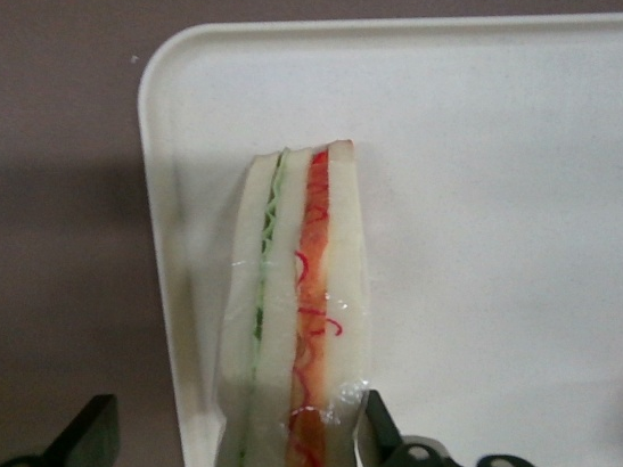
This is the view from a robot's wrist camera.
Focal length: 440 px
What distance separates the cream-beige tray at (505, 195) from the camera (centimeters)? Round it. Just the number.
22
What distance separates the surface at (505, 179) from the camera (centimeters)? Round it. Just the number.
22
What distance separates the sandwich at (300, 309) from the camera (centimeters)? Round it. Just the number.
14
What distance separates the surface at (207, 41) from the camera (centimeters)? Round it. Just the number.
19
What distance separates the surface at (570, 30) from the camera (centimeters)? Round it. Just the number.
20
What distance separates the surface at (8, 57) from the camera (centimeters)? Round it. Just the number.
19
